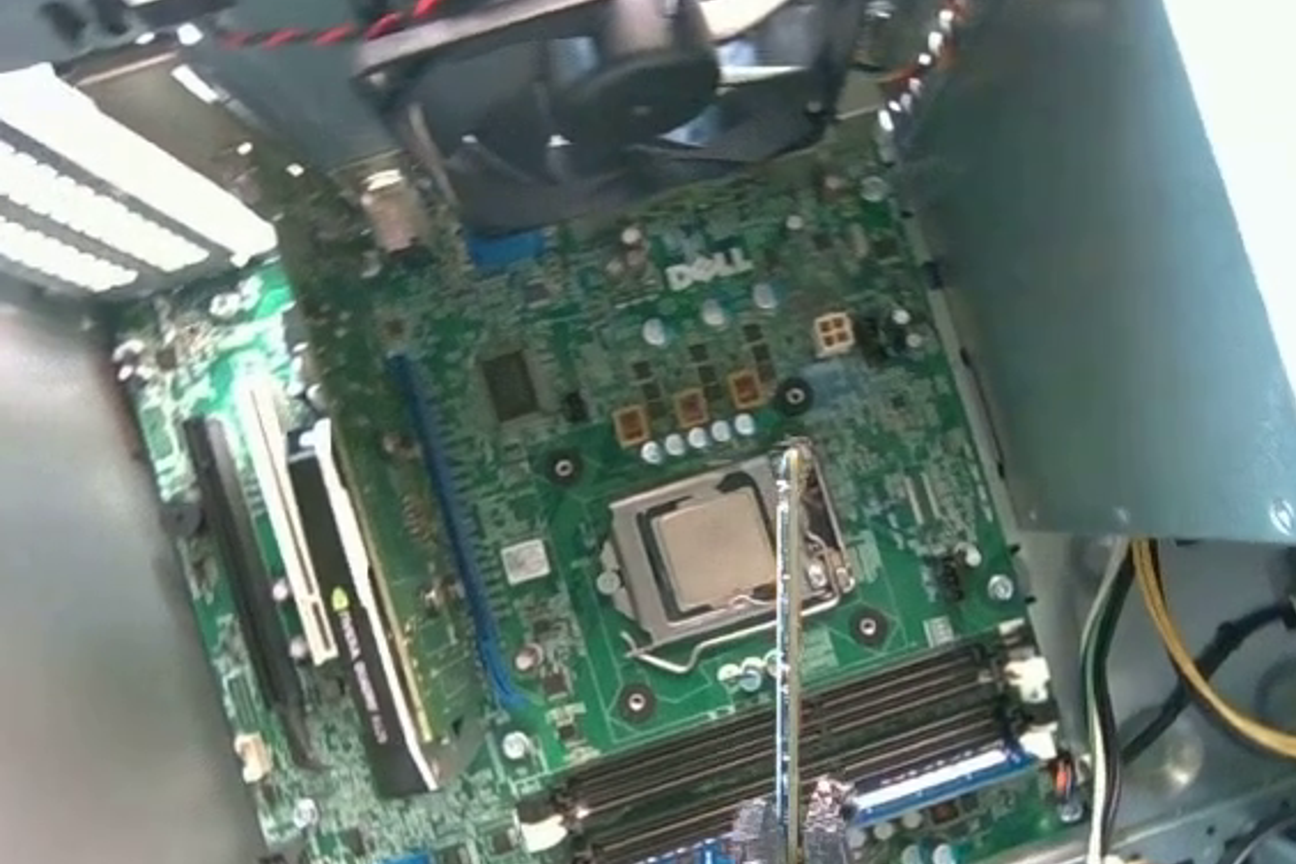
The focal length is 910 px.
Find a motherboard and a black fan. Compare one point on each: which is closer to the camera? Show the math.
Motherboard: pixel (467, 483), depth: about 27.9 cm
Black fan: pixel (646, 60), depth: about 17.1 cm
Compare the depths: 17.1 < 27.9
Closer: black fan
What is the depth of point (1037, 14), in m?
0.187
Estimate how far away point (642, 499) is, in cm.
27.7
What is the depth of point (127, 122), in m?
0.188
